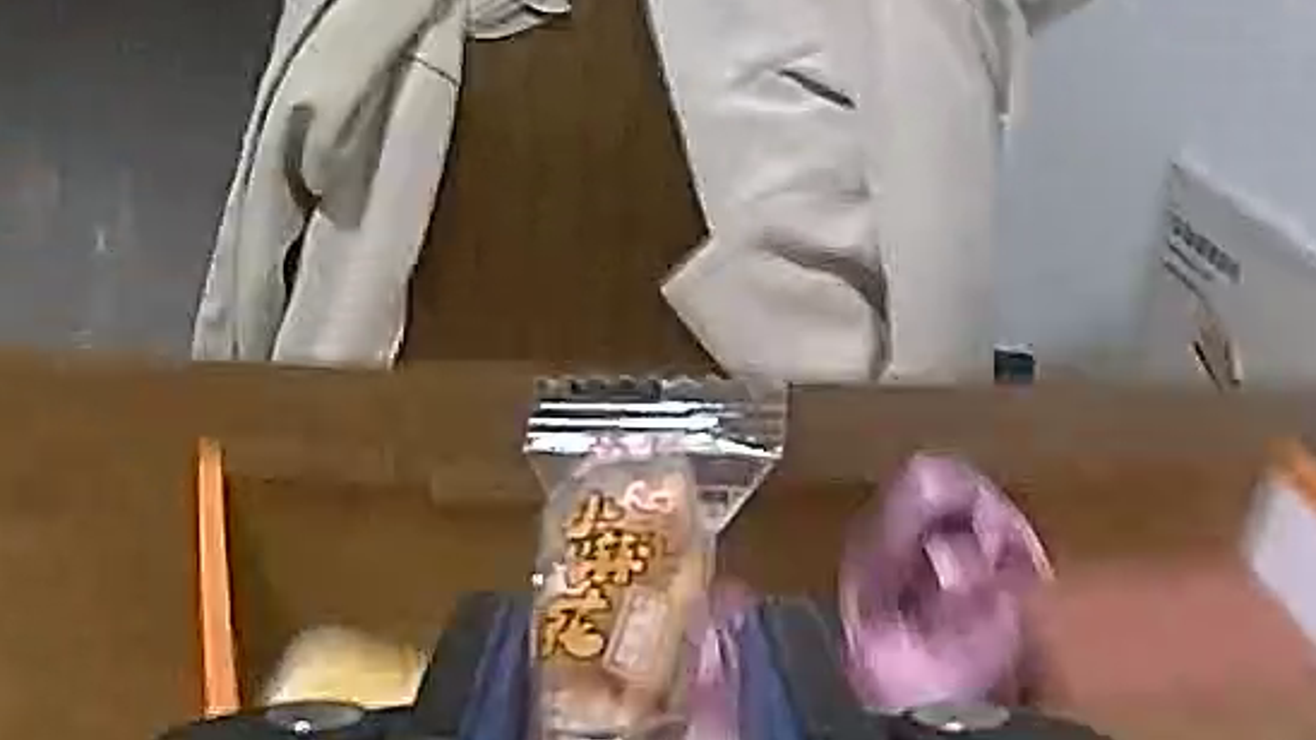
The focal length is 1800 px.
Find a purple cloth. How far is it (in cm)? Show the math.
Location: (952, 577)
Opposite edges: (841, 575), (1038, 601)
Size in the image = √((1038 - 841)² + (601 - 575)²) = 199 px
Physical size ≈ 5.2 cm
Distance from the camera = focal length · physical size / size in the image = 1800 · 5.2 / 199 = 47.0 cm
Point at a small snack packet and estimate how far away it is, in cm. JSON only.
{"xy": [627, 606], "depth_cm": 16.3}
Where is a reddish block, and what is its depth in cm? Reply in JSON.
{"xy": [1156, 637], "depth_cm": 49.3}
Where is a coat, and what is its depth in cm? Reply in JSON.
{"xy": [803, 34], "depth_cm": 119.1}
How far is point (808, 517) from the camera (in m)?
0.495
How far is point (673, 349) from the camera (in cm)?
122.4
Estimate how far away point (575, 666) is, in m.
0.159
